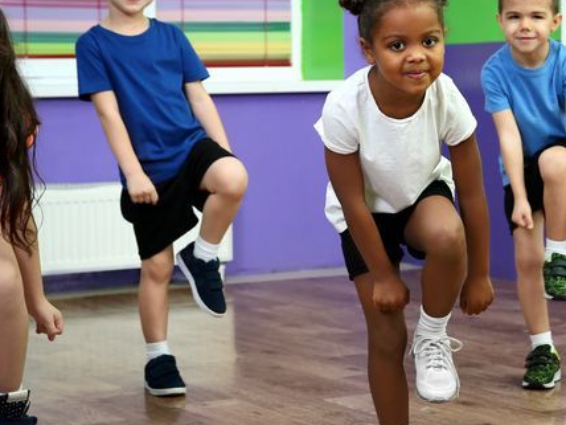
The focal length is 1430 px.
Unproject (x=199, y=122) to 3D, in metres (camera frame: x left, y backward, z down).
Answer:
(0.22, -3.85, -0.24)

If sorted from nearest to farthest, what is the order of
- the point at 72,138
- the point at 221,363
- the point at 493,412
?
the point at 493,412
the point at 221,363
the point at 72,138

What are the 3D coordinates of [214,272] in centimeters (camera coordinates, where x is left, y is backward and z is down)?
(17, -368, 15)

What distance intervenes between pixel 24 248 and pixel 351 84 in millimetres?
700

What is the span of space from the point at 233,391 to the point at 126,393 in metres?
0.28

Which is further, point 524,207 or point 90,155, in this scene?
point 90,155

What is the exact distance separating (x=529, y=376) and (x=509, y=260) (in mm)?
2213

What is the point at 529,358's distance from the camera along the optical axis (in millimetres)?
3756

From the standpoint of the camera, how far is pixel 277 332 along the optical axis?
15.5ft

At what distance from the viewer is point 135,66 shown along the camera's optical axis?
3739mm

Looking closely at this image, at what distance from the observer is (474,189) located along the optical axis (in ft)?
8.54

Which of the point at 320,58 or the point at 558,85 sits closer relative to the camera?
the point at 558,85

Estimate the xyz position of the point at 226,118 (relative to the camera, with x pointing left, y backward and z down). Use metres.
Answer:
(0.23, -6.01, -0.39)

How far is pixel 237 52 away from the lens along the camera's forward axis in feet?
20.0

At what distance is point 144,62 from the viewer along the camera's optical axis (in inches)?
148

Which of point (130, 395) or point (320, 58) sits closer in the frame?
point (130, 395)

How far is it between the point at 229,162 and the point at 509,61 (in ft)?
2.65

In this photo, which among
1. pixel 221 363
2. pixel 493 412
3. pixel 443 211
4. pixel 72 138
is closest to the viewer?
pixel 443 211

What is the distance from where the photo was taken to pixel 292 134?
242 inches

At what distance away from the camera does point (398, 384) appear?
2.69m

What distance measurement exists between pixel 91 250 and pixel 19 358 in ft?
9.49

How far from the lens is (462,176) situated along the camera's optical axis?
256 cm

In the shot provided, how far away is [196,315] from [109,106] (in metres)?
1.60
